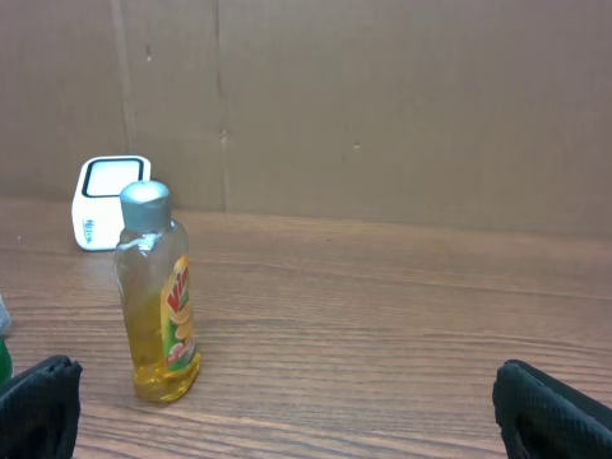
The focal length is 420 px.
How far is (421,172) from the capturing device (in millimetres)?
594

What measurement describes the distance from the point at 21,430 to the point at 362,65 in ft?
1.785

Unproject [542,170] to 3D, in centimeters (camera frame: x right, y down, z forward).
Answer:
(32.8, -8.2, 57.7)

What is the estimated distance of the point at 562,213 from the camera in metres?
0.602

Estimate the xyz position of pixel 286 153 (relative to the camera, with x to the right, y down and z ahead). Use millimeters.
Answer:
(-29, -110, 601)

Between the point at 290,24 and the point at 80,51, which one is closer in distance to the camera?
the point at 290,24

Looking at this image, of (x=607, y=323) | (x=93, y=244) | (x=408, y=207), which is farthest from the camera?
(x=408, y=207)

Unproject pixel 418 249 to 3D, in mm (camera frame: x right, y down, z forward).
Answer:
(152, 27, 561)

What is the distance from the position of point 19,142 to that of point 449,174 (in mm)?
658

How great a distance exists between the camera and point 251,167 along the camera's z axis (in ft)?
2.017

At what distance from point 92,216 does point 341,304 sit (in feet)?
1.035

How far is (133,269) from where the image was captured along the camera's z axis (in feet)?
0.891

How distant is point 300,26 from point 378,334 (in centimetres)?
39.1

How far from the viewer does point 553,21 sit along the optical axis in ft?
1.634

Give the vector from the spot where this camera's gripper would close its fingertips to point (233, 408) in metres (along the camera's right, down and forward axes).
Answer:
(-0.052, 0.101, 0.216)

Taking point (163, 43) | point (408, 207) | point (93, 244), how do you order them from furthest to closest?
point (408, 207) → point (163, 43) → point (93, 244)

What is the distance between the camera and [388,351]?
0.377 meters

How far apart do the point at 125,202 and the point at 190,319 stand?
0.104 m

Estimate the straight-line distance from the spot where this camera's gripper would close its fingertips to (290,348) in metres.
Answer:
0.288

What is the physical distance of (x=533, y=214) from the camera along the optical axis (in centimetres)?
60.7

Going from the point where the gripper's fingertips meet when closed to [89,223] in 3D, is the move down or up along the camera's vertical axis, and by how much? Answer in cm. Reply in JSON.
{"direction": "up", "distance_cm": 4.1}

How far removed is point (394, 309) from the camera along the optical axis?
17.07 inches

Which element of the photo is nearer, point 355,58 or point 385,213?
point 355,58

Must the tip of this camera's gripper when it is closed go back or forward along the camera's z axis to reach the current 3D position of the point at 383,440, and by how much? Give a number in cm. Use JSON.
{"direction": "forward", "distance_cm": 19.8}

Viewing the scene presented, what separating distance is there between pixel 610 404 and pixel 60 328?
477 millimetres

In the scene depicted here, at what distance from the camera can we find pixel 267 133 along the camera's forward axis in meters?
0.590

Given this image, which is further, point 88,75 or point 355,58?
point 88,75
